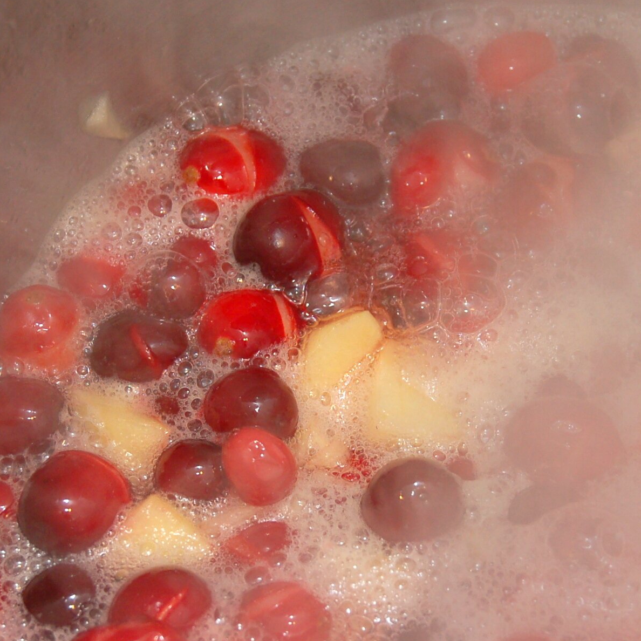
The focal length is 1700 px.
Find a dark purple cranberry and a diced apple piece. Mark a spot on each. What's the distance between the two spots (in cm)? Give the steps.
Dark purple cranberry: pixel (291, 237), depth ≈ 26.5 cm
Diced apple piece: pixel (156, 537), depth ≈ 24.4 cm
Offset in the image plane ≈ 4.9 cm
Depth offset = 26.5 - 24.4 = 2.1 cm
Straight-line distance = √(offset in the image plane² + depth offset²) = √(4.9² + 2.1²) = 5.3 cm
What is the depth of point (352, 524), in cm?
24.7
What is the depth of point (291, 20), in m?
0.286
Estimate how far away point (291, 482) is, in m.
0.250
